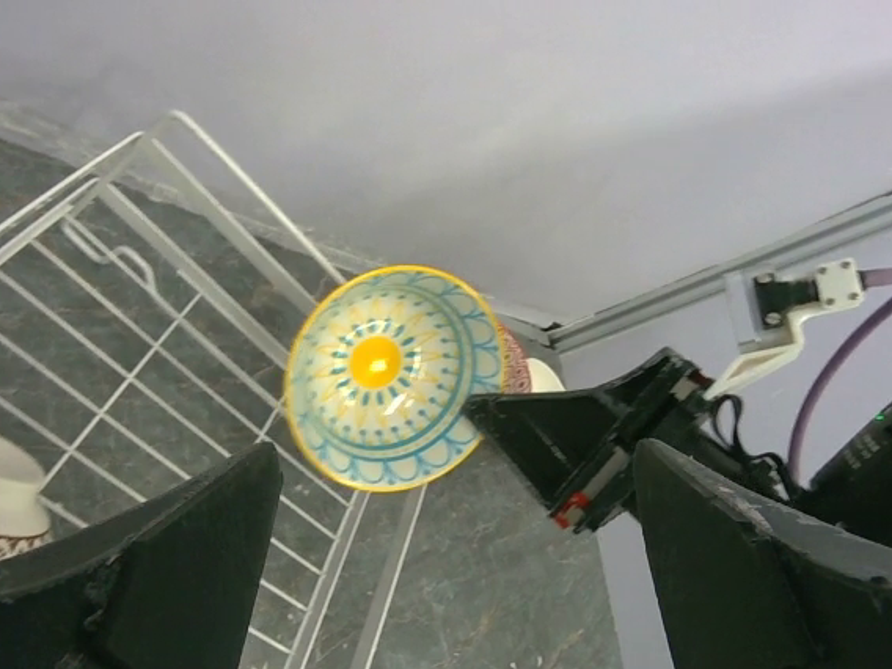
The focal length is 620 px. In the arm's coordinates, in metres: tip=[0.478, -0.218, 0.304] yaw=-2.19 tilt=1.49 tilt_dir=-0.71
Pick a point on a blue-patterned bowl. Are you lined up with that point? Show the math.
Blue-patterned bowl: pixel (388, 360)
Where the gripper would land if lowered vertically: (21, 614)
Offset right in the picture ≈ 0.097 m
Offset up in the picture ≈ 0.135 m
Picture right, in the arm's axes = (cos(yaw), sin(yaw)) = (cos(-2.19), sin(-2.19)) = (-0.580, -0.814)
Picture up, in the arm's axes = (-sin(yaw), cos(yaw)) = (0.814, -0.580)
Move = offset right · picture right + offset up · picture up = 0.097 · (-0.580, -0.814) + 0.135 · (0.814, -0.580) = (0.054, -0.157) m
New position = tip + move = (0.478, -0.218) + (0.054, -0.157) = (0.532, -0.375) m
Distance to move = √(0.054² + (-0.157)²) = 0.166 m
Lined up (within 0.02 m)? 0.166 ≥ 0.02, so no
